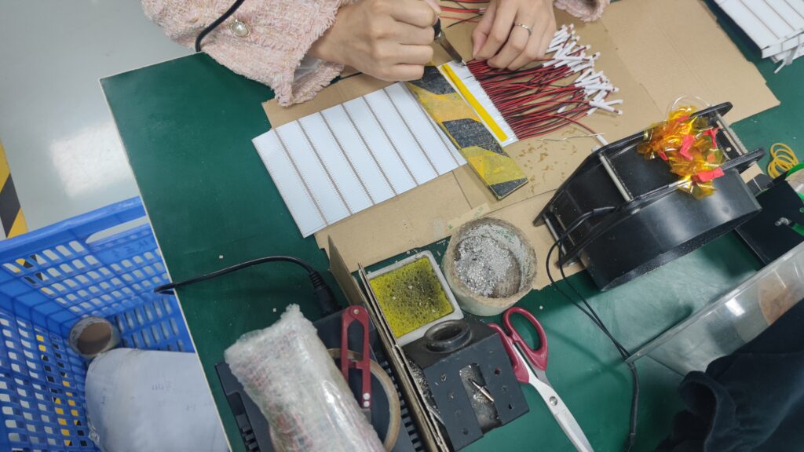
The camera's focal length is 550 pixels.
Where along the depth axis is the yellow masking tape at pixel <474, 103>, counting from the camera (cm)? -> 52.5 centimeters
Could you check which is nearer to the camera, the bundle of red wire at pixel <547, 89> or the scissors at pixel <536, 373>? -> the scissors
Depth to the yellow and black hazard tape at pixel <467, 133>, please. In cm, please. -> 50.8 centimeters
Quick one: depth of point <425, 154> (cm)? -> 50.6 centimeters
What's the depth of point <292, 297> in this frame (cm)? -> 45.8 centimeters
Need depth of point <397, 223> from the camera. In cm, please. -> 48.4 centimeters
